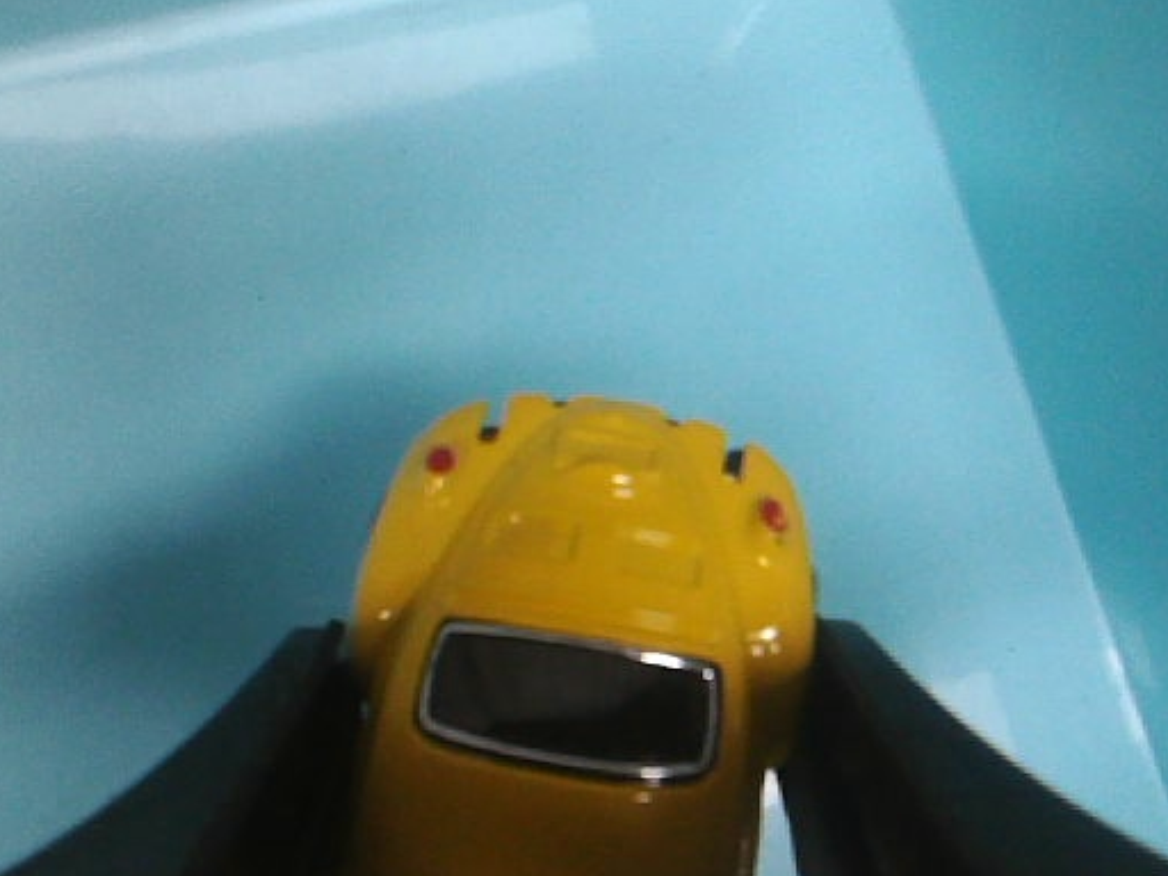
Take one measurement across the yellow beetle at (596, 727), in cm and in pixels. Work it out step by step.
True span ≈ 4.1 cm
Edge pixels: (367, 713), (790, 739)
Apparent span = sqrt((790 - 367)^2 + (739 - 713)^2) = 424 px
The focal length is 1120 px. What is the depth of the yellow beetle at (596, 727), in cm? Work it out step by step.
Distance = focal length * true span / apparent span = 1120 * 4.1 / 424 = 10.8 cm
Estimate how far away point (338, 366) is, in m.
0.20
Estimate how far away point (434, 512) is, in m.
0.11
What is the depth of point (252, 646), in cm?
19.1
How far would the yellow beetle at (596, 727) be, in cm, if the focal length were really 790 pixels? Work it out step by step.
Distance = focal length * true span / apparent span = 790 * 4.1 / 424 = 7.6 cm
